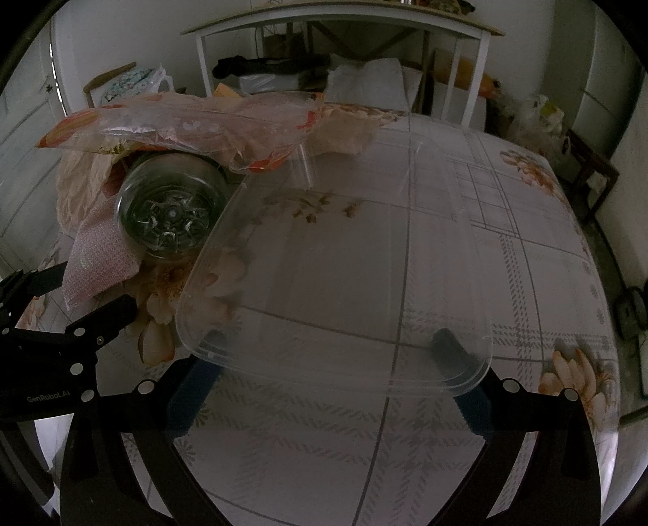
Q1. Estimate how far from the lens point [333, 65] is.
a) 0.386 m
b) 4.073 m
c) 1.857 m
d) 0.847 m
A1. d) 0.847 m

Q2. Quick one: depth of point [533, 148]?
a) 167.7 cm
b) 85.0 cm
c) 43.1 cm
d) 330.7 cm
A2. b) 85.0 cm

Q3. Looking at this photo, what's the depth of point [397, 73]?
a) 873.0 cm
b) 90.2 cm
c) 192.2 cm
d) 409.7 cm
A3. b) 90.2 cm

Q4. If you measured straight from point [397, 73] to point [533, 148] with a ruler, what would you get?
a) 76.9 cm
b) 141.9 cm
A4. a) 76.9 cm

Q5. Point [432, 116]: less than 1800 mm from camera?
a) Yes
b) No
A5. a) Yes

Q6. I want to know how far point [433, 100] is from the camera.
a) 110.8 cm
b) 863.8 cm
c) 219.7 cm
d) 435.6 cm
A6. a) 110.8 cm

